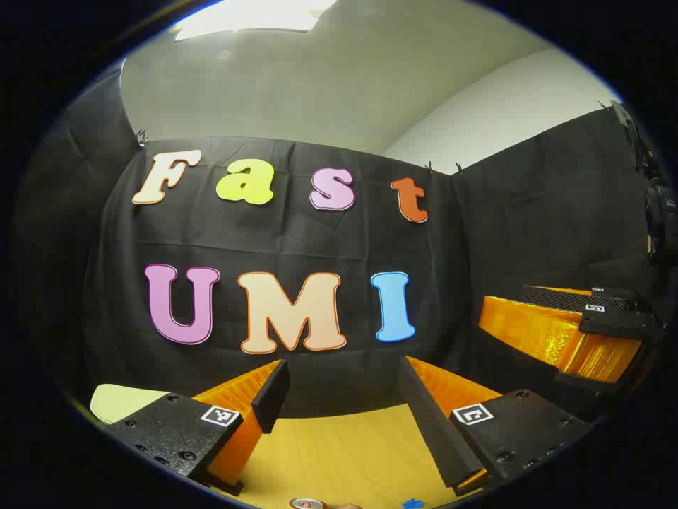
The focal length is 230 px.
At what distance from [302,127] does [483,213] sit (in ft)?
5.842

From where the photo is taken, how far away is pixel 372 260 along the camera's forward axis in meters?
0.787

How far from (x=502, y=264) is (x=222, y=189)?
3.635ft

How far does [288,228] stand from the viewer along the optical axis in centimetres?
77.0

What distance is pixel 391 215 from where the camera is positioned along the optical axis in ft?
2.884

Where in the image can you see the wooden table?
(347, 452)

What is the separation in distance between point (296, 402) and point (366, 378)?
9.96 inches

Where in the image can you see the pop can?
(306, 503)

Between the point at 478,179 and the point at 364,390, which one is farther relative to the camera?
the point at 478,179

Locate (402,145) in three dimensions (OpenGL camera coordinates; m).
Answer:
(0.560, 1.114, -1.764)

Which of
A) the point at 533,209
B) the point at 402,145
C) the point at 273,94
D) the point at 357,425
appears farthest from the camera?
the point at 402,145

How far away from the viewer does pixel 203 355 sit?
55.1 centimetres

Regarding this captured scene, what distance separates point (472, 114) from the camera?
971 millimetres

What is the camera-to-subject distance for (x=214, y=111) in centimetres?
134.9

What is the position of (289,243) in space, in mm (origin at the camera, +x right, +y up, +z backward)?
(-167, 42, -752)

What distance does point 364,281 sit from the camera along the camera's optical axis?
0.758 metres

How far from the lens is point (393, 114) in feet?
5.166

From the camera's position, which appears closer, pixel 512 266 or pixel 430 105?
pixel 512 266

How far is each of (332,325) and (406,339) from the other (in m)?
0.267
